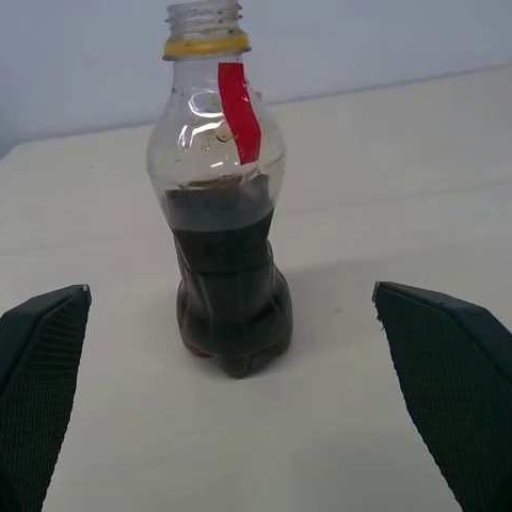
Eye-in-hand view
The red label strip: how wide in centimeters? No need to be exact. Leave out the unit.
=> 1
I need the length of the red label strip. Measure in centimeters. No need to be exact. Leave out the unit.
=> 4
Find the distance between the red label strip and the camera. Measure in centimeters. No need to be exact. Leave out the unit.
=> 16
